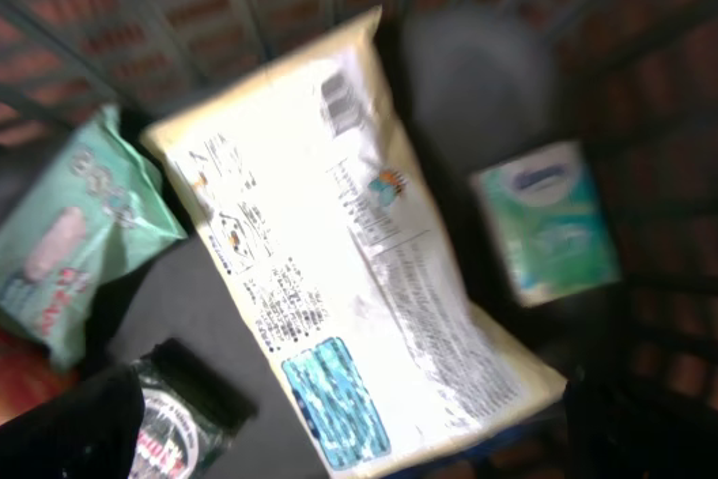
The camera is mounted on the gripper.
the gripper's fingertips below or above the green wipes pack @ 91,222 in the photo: below
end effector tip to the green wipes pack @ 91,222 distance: 16 cm
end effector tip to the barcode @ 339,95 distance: 14 cm
